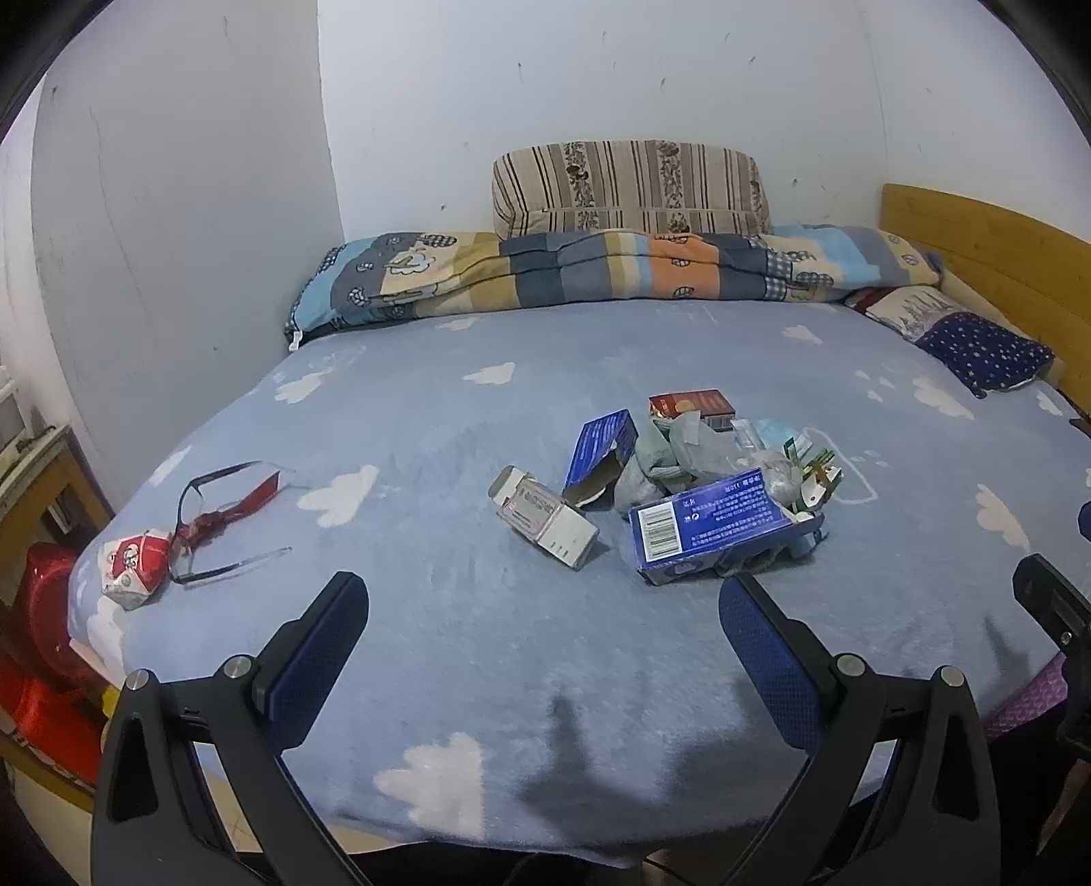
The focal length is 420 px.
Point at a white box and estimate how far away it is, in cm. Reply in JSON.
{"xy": [549, 522], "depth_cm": 28.7}
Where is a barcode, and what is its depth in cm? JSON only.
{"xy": [659, 531], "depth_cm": 26.6}
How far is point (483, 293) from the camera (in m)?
0.906
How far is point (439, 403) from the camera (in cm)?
54.7
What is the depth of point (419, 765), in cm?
18.7
